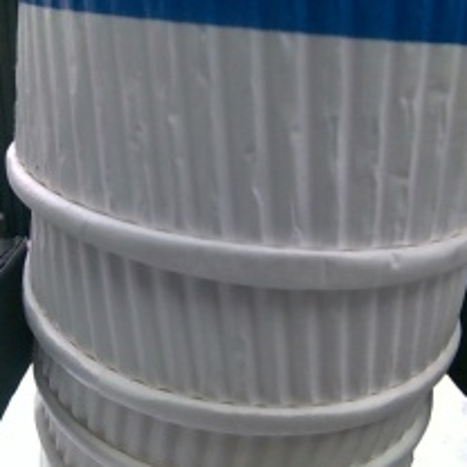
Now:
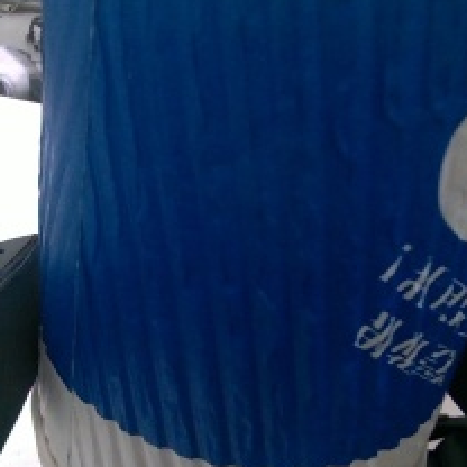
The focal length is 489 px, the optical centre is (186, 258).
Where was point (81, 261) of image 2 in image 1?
moved
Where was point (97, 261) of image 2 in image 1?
moved
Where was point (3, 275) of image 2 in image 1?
on the gripper
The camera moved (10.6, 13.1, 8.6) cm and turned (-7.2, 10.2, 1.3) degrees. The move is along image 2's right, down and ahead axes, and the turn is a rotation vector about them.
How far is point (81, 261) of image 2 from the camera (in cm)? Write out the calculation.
Match in image 1: it moved, so can't triangulate
Estimated depth ≈ 7.1 cm
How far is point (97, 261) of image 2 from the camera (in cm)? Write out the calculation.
Match in image 1: it moved, so can't triangulate
Estimated depth ≈ 6.9 cm
